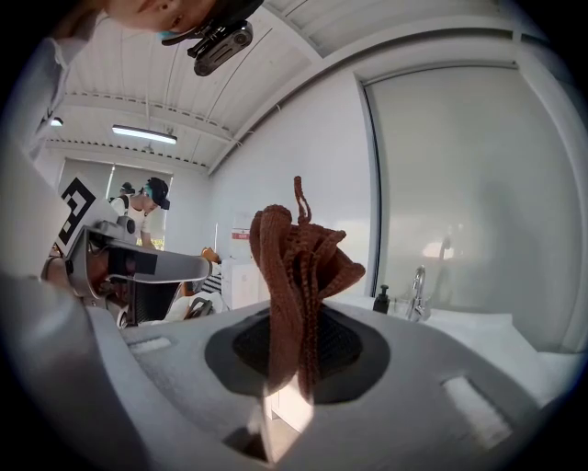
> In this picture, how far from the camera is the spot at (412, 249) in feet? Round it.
2 feet
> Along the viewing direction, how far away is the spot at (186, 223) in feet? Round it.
10 feet
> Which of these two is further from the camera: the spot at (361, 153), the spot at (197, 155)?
the spot at (197, 155)
